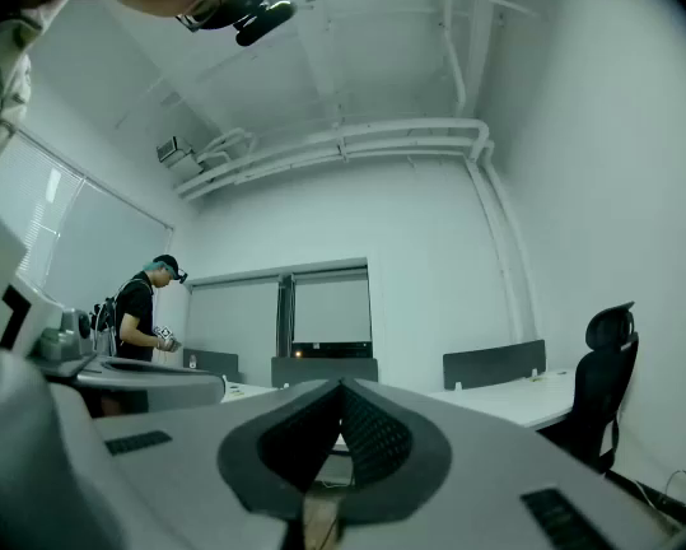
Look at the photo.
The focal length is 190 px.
Q1. Is the camera closer to the surface at [248, 374] than to the surface at [512, 289]?
A1. nope

Q2. Is the camera closer to the surface at [376, 317] than to the surface at [223, 194]?
A2. yep

Q3. Is the camera closer to the surface at [508, 280] than to the surface at [341, 153]?
A3. yep

